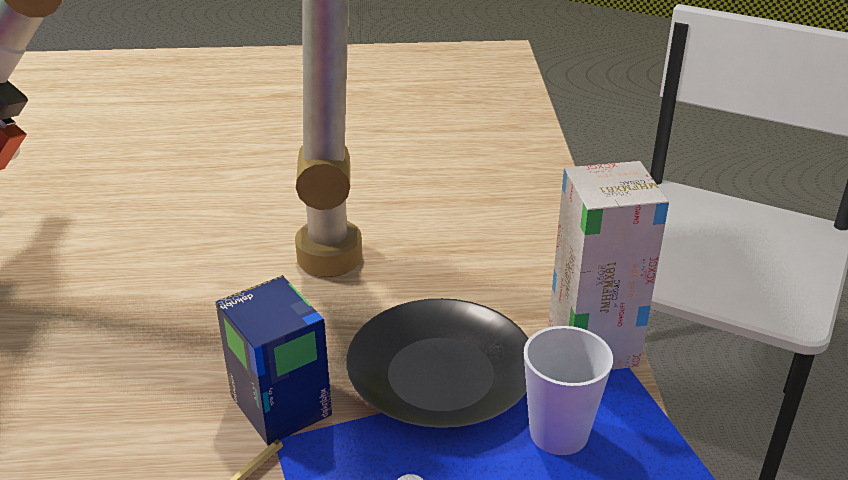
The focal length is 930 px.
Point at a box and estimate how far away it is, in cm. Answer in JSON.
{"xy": [608, 255], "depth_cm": 81.4}
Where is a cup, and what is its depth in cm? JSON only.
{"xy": [561, 402], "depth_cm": 76.1}
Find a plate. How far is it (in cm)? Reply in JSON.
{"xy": [439, 362], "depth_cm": 90.0}
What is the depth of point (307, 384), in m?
0.809
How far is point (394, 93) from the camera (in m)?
1.392
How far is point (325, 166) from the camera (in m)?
0.942
